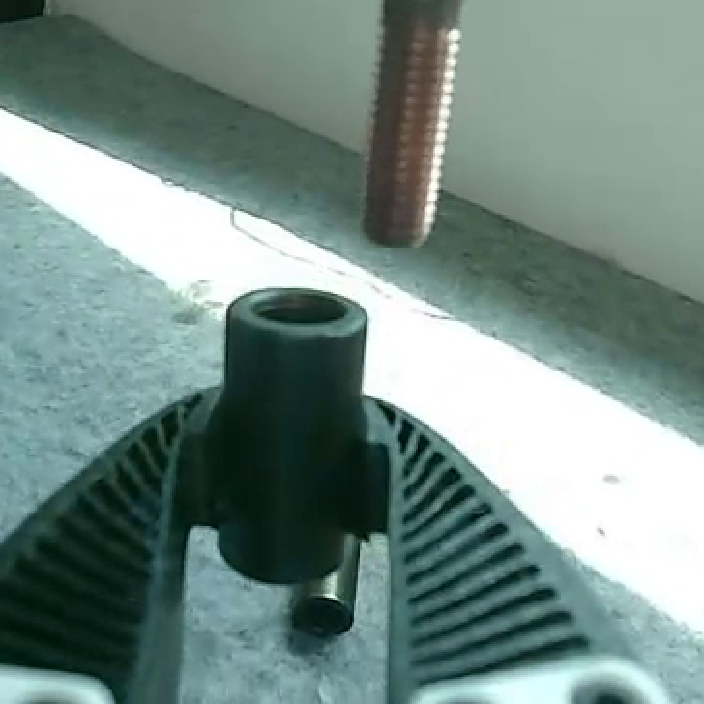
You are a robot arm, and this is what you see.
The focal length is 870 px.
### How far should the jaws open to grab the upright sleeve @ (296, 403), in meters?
0.02 m

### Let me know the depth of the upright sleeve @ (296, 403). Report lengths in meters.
0.10 m

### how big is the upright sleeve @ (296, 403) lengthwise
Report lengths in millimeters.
37 mm

